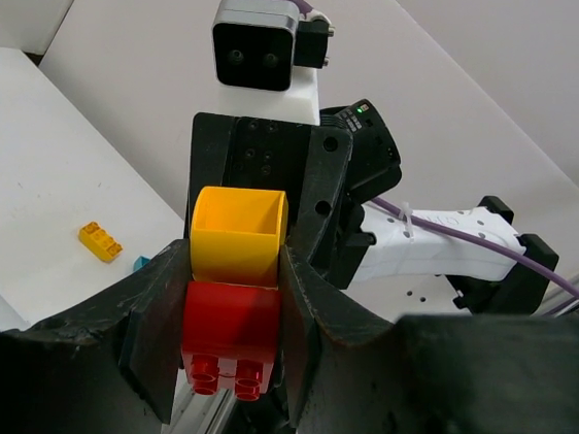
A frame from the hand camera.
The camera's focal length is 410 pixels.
[request] If you spun the picture half a turn, which of the red lego @ (231,329) or the yellow lego @ (237,234) would sit higher in the frame?
[reply] The red lego.
[request] If you crop this photo a little at a time from the top edge, which of the red lego @ (231,329) or the yellow lego @ (237,234) gets cut off first?
[reply] The yellow lego.
